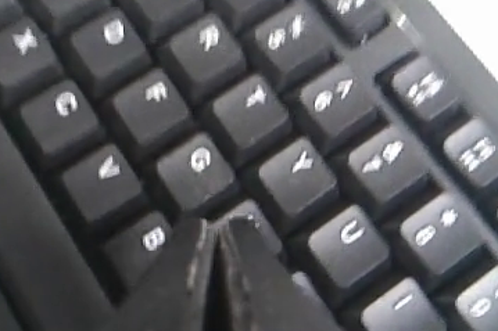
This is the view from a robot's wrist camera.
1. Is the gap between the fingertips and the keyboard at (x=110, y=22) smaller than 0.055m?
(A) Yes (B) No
(B)
